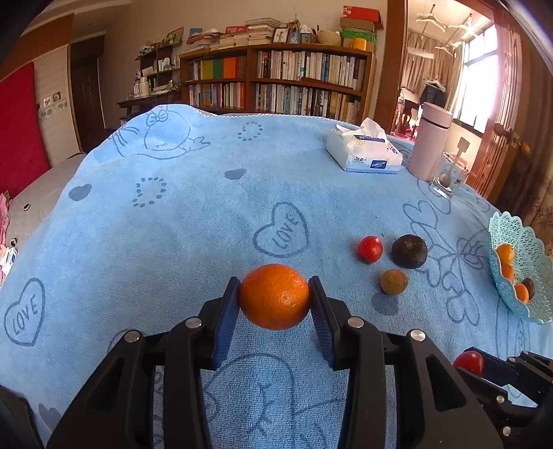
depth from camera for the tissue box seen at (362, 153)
0.311 meters
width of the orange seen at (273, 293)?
0.036 meters
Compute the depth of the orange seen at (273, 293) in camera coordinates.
0.099 meters
